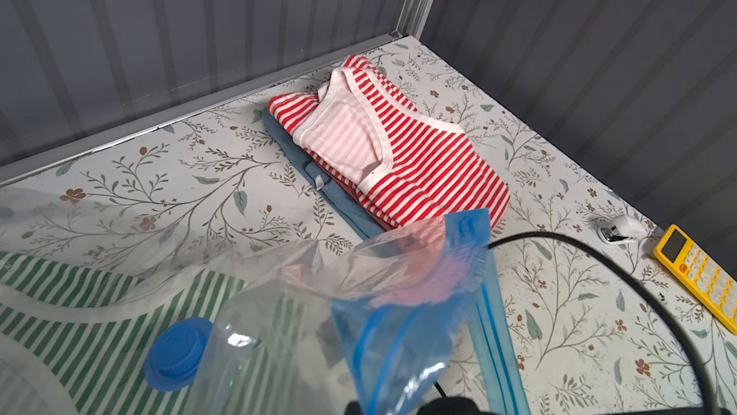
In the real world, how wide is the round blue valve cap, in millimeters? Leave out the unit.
35

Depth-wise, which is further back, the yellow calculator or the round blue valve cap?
yellow calculator

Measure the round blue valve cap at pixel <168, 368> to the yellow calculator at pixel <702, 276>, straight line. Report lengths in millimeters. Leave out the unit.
650

